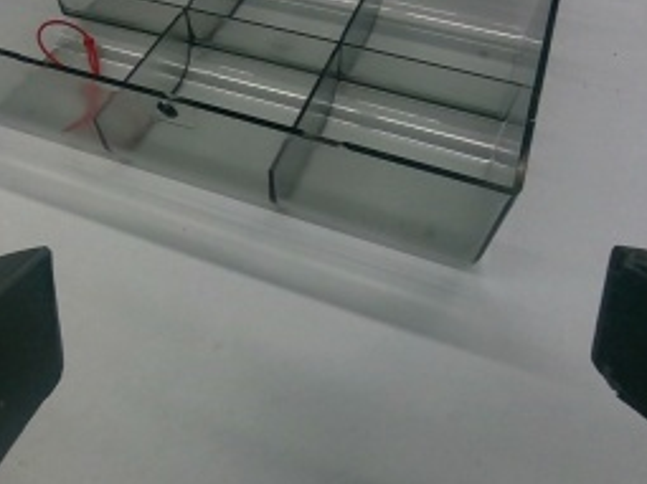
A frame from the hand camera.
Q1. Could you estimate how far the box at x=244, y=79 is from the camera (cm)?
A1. It's about 20.9 cm away.

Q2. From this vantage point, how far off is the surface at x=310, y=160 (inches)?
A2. 5.7 in or so.

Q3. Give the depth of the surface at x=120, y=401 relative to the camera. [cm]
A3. Maybe 14.3 cm.

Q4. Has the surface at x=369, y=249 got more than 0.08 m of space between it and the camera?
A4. Yes

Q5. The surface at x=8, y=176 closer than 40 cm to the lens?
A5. Yes

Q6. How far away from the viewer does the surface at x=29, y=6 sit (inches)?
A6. The depth is 7.7 in.

